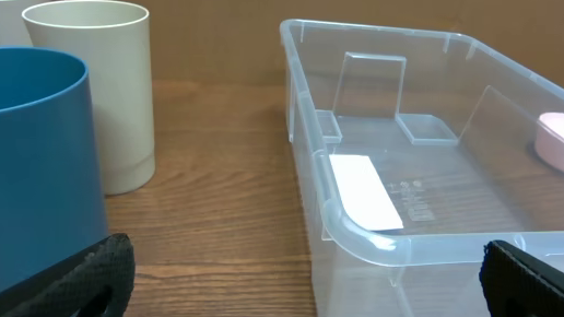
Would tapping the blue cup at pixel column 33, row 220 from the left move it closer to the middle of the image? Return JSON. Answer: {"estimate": "yes"}
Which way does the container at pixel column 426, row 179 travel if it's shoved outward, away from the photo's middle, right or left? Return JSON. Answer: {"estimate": "right"}
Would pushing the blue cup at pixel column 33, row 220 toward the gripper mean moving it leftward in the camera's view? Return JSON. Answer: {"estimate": "no"}
